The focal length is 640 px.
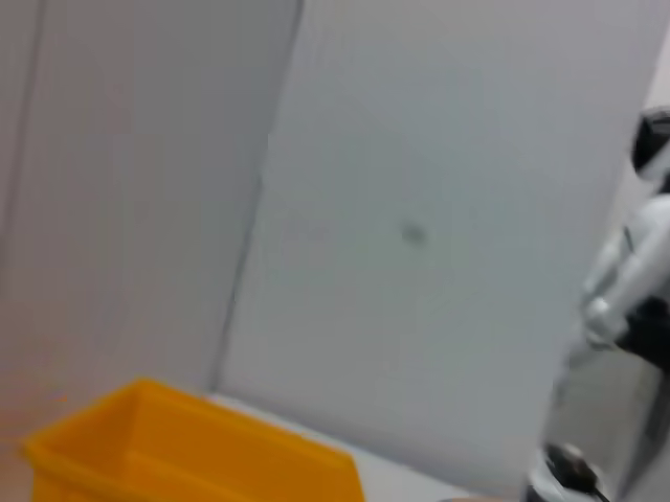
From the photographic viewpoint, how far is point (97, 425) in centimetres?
45.8

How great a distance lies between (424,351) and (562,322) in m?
0.162

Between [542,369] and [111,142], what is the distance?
1.772 feet

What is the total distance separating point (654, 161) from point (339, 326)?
1397 mm

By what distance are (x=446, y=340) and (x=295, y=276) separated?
19.9 centimetres

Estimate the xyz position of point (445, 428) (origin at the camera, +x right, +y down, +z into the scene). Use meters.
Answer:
(0.142, 0.213, 0.779)

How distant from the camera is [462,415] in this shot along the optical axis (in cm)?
77.3

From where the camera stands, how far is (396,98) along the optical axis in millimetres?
744

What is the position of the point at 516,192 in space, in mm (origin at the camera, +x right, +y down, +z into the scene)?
(215, -70, 732)

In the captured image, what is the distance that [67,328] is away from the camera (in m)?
0.496

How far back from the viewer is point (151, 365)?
2.126 feet

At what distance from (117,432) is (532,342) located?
0.477 meters

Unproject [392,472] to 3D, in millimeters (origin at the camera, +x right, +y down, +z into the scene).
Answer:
(72, 248, 727)

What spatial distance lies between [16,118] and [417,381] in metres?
0.544

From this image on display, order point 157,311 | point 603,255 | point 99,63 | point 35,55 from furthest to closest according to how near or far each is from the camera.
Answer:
point 603,255, point 157,311, point 99,63, point 35,55

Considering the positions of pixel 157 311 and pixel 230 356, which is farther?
pixel 230 356

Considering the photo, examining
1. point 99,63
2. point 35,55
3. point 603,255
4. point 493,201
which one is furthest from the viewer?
point 603,255

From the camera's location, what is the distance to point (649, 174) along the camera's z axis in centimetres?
181.6

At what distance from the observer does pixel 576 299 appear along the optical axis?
736mm

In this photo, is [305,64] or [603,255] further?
[603,255]

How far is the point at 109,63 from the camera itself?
45.7 cm

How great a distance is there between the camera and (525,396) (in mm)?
758

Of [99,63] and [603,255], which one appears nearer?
[99,63]
